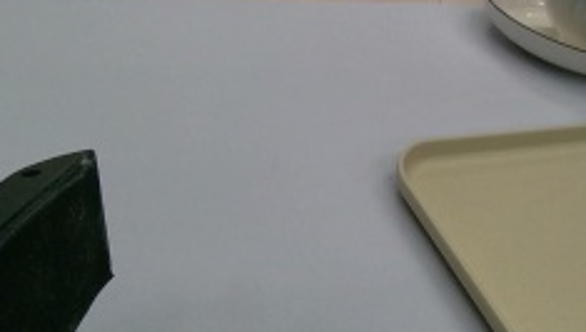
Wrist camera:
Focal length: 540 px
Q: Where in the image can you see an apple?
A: Not in this picture.
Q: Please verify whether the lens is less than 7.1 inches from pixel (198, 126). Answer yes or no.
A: No.
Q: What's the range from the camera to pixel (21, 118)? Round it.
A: 11 inches.
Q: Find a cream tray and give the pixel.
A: (559, 235)
